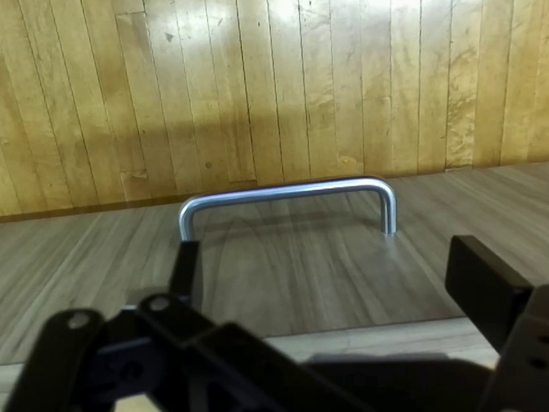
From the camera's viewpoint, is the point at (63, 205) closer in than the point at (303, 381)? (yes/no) no
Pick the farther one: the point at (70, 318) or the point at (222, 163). the point at (222, 163)
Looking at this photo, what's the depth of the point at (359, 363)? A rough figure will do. 10 cm
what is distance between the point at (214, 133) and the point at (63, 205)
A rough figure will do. 37 cm
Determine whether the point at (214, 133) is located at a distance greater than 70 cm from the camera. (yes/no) yes
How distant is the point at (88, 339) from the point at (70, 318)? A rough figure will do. 1 cm
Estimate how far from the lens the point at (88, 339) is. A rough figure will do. 10 cm
